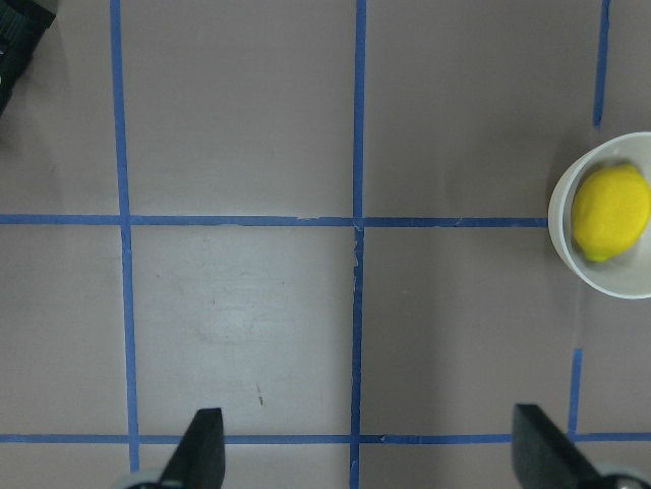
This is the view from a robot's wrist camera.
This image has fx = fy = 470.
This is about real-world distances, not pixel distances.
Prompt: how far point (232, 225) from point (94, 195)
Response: Around 14.4 centimetres.

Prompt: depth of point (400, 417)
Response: Around 51.8 centimetres.

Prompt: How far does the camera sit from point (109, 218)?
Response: Around 48.5 centimetres.

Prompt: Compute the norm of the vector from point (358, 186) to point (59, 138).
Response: Around 30.6 centimetres.

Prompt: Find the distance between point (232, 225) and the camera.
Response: Around 48.8 centimetres.

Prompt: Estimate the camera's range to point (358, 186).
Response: Around 48.6 centimetres.

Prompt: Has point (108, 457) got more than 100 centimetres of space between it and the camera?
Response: No.

